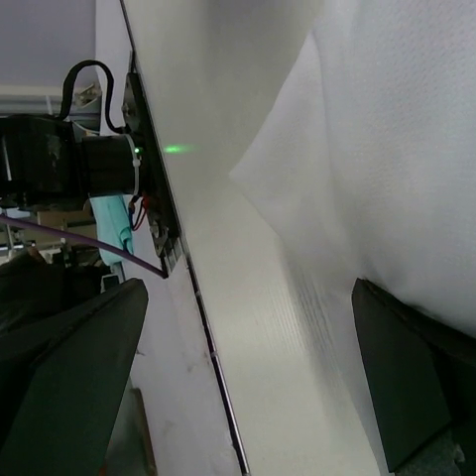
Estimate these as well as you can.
How far the fingers are from the white t-shirt at (444, 148) in metres? A rough figure will do. Digits only.
0.08
